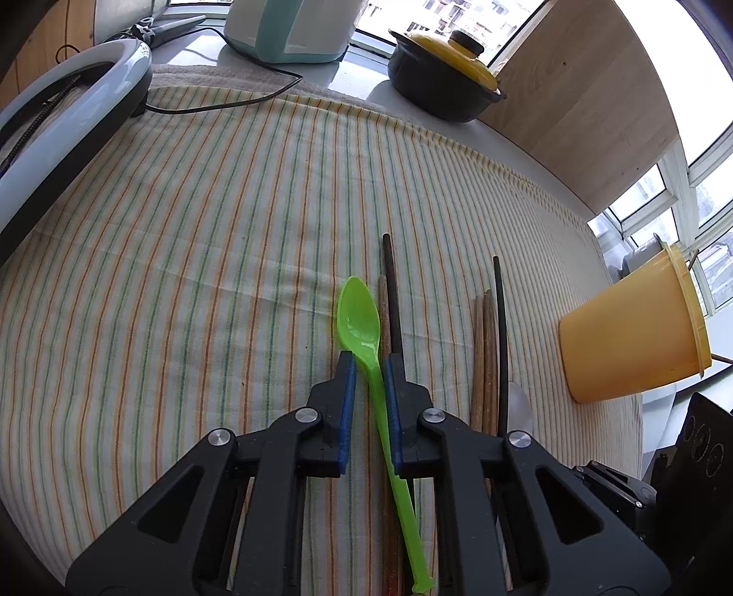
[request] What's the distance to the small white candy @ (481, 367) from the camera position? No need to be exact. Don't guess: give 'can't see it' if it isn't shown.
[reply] can't see it
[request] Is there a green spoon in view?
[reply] yes
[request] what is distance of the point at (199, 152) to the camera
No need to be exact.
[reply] Relative to the camera, the point at (199, 152) sits at a depth of 14 centimetres.
